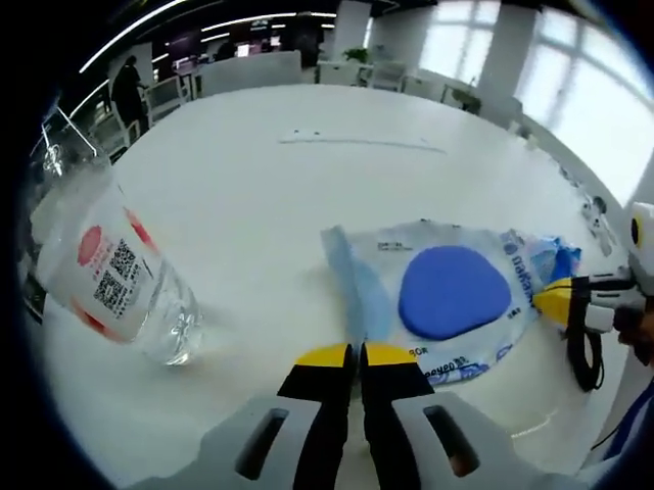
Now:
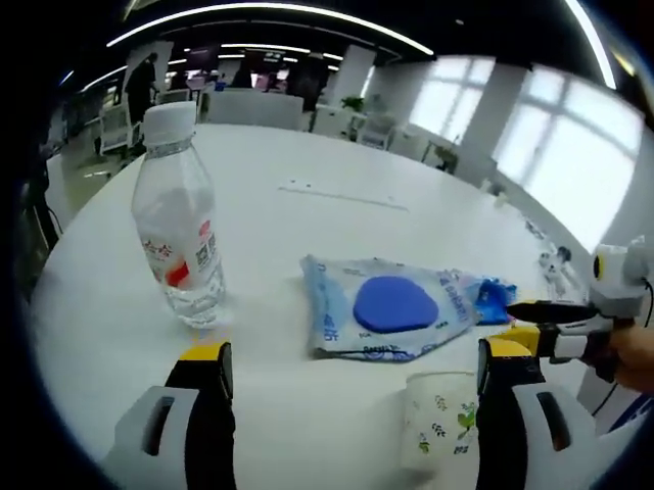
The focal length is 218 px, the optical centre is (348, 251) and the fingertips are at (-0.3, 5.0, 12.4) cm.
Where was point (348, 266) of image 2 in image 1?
[382, 239]
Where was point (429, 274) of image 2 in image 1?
[492, 238]
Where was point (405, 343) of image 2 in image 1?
[473, 350]
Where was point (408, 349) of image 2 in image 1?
[479, 359]
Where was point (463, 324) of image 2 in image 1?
[534, 310]
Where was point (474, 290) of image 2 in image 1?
[546, 260]
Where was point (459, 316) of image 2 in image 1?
[529, 301]
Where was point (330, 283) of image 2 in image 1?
[360, 269]
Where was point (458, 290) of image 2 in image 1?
[525, 262]
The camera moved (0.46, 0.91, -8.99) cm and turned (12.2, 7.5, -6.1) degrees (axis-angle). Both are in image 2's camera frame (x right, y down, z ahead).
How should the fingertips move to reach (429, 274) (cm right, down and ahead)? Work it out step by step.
Same point in image 1: (492, 238)
Lens distortion: too large to triangulate
Depth by eye: about 29.3 cm
Right of the camera: about 11.6 cm
Down from the camera: about 3.2 cm
Offset = (right, down, depth) - fingertips = (11.6, 3.2, 29.3) - (-0.3, 5.0, 12.4) = (11.9, -1.8, 16.9) cm
Would closing now pinch that exact spot? no
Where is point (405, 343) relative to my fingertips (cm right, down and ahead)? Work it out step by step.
Same point in image 1: (473, 350)
Lens distortion: too large to triangulate
Depth by eye: about 20.4 cm
Right of the camera: about 5.9 cm
Down from the camera: about 9.5 cm
Offset = (right, down, depth) - fingertips = (5.9, 9.5, 20.4) - (-0.3, 5.0, 12.4) = (6.2, 4.5, 8.0) cm
Would closing now pinch that exact spot? no
